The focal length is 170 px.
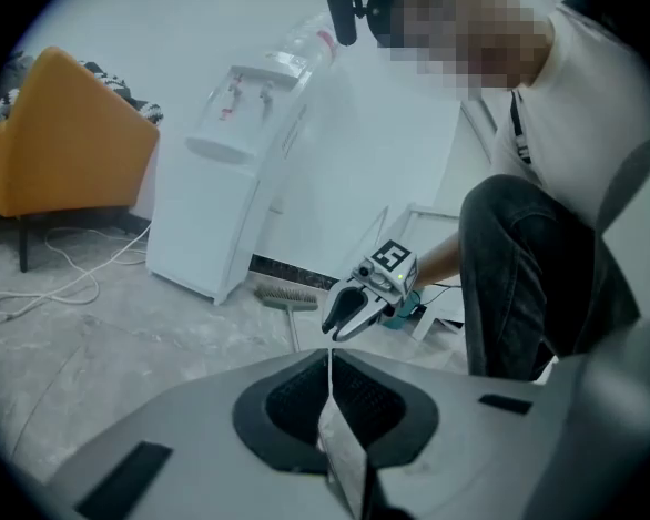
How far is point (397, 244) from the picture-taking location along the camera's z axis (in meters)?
0.27

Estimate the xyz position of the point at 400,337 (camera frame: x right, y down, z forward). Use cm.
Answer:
(40.2, 41.2, 79.3)

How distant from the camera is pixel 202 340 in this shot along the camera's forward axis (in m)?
0.31

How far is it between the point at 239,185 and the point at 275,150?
0.16 meters

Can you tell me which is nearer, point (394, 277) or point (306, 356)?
point (306, 356)

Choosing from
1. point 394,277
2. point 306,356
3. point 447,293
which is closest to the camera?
point 306,356

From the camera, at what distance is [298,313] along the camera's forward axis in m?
0.66

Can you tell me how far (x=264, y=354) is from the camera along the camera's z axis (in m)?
0.37

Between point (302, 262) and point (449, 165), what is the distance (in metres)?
1.85

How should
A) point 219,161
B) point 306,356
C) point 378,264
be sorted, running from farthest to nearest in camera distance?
point 219,161 → point 378,264 → point 306,356

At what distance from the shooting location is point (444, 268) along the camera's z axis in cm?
31.0

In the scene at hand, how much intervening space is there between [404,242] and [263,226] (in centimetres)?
96.8

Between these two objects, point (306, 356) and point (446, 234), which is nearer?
point (306, 356)

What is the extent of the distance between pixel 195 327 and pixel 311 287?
2.348ft

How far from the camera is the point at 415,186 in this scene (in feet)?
3.71

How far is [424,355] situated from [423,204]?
3.639 feet

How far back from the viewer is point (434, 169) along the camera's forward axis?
45.82 inches

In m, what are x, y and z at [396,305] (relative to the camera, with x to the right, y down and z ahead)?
(0.113, 0.072, 0.248)

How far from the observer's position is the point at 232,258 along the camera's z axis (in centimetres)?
44.9

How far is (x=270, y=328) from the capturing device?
47.9 cm

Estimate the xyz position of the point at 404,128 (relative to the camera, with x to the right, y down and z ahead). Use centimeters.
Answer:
(56.9, -96.1, 96.0)

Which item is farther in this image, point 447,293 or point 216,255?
point 447,293

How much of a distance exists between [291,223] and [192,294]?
0.58 m
